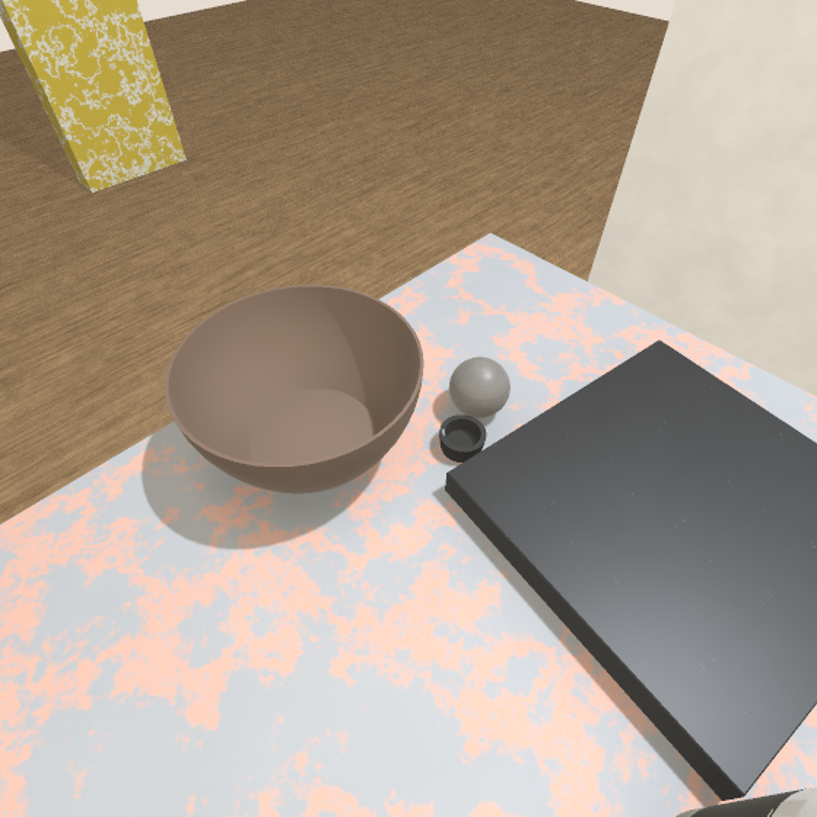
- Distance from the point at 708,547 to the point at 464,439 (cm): 16
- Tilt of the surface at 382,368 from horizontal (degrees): 63
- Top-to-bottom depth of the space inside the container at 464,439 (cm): 1
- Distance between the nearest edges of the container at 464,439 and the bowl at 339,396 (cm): 3
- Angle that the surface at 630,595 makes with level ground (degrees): 0
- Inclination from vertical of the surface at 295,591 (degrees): 90
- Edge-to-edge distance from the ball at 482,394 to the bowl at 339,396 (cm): 4
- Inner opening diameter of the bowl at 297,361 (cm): 15
